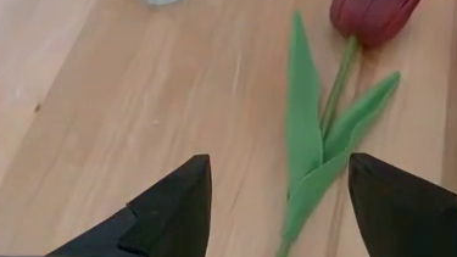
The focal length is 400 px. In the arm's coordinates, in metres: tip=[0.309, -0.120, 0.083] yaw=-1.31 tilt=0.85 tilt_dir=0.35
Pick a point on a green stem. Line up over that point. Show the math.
Green stem: pixel (282, 255)
Where the gripper would land: (281, 237)
Offset right in the image ~ 0.000 m
Offset up in the image ~ -0.008 m
Image right, in the arm's axes = (cos(yaw), sin(yaw)) = (cos(-1.31), sin(-1.31)) = (0.258, -0.966)
Image up, in the arm's axes = (-sin(yaw), cos(yaw)) = (0.966, 0.258)
Move = offset right * image right + offset up * image up = 0.000 * (0.258, -0.966) + (-0.008) * (0.966, 0.258) = (-0.008, -0.002) m
Target = tip + move = (0.309, -0.120) + (-0.008, -0.002) = (0.301, -0.122) m
Distance to move = sqrt((-0.008)**2 + (-0.002)**2) = 0.008 m
Lined up already (within 0.02 m)? 0.008 < 0.02, so yes
